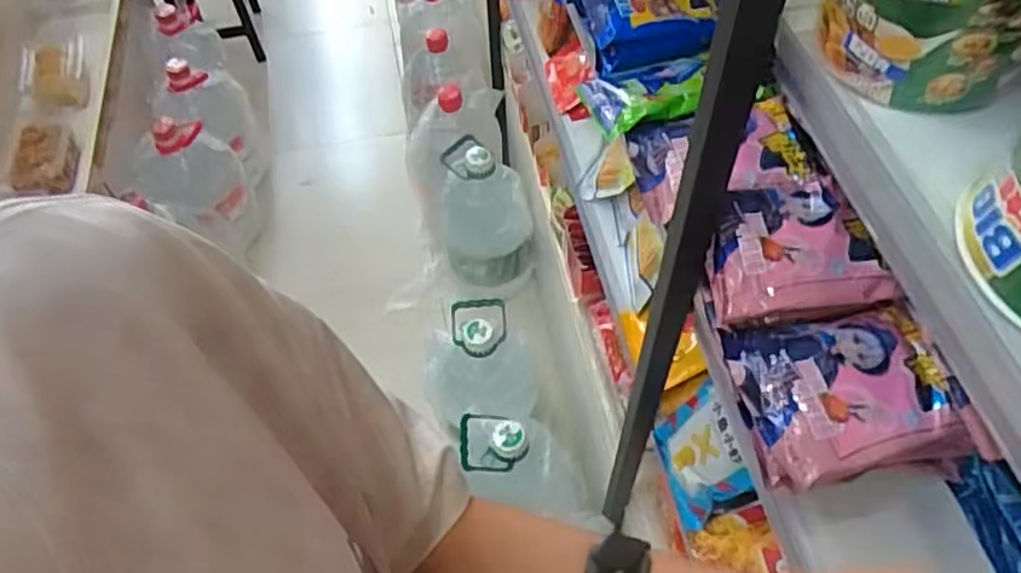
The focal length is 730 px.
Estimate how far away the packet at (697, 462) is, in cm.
84.7
